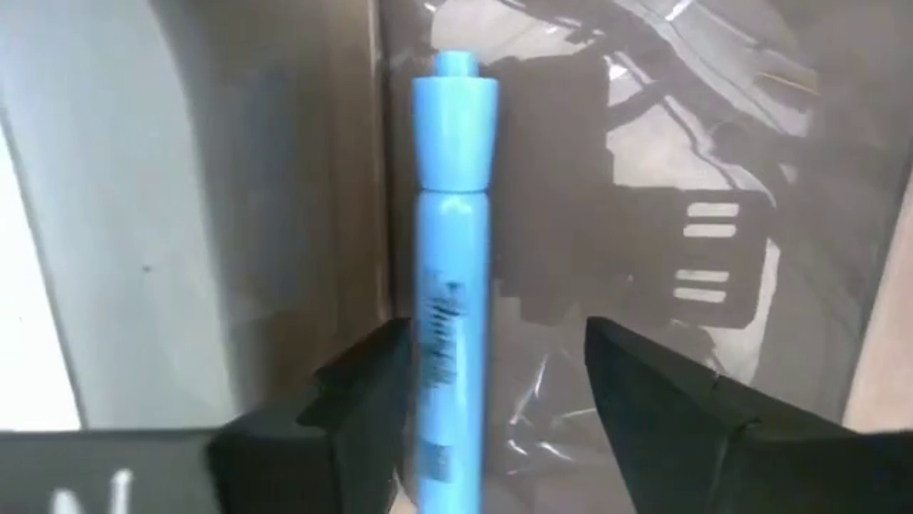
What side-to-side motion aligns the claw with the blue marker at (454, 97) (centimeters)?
Left 1.1 cm.

